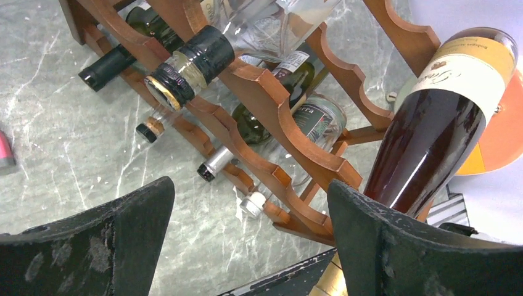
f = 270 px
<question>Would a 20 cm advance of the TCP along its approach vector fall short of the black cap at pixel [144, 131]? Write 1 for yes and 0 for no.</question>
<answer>0</answer>
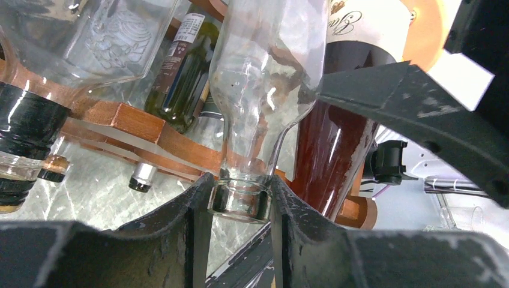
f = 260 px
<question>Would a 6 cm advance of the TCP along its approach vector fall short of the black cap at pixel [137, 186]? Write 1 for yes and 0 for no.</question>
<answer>1</answer>
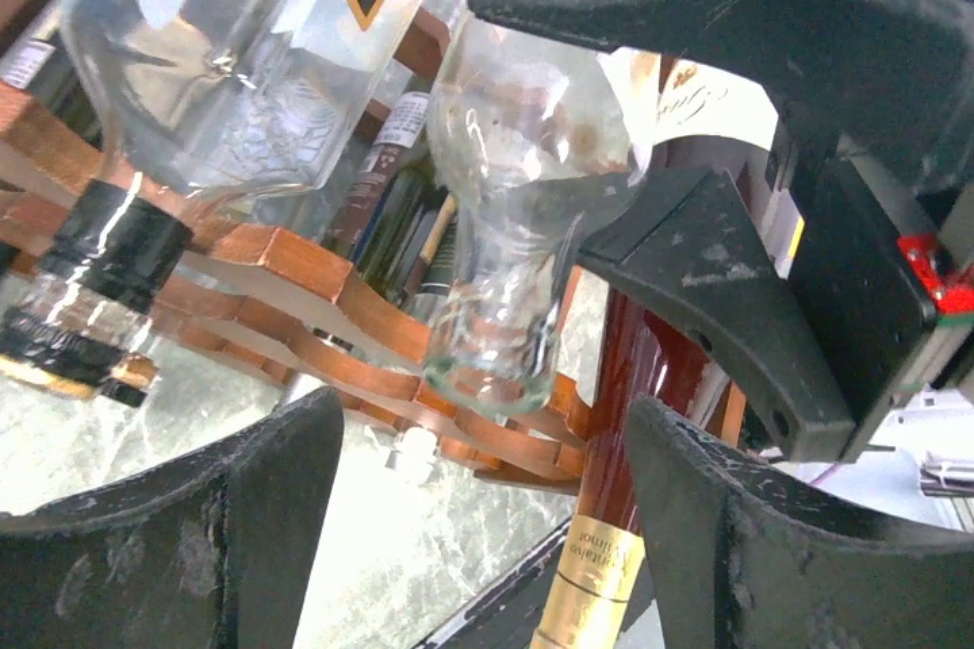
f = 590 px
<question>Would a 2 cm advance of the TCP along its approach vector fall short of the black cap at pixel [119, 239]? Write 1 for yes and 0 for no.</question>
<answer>1</answer>
